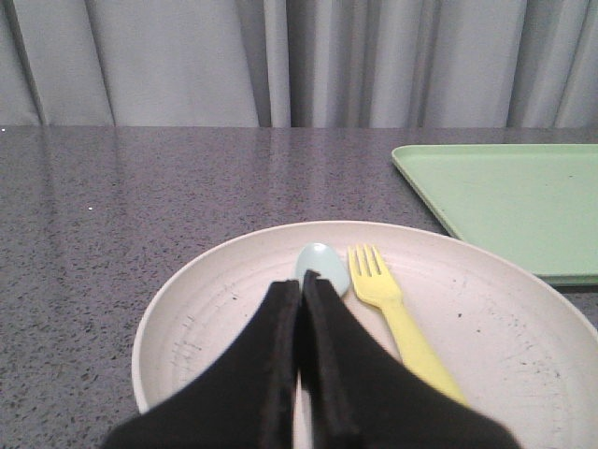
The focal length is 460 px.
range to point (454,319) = 24.8 centimeters
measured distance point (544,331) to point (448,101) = 48.0 centimeters
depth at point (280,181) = 44.3 centimeters
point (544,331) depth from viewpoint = 22.3 centimeters
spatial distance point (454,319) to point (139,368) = 16.2 centimeters
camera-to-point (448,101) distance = 64.7 centimeters
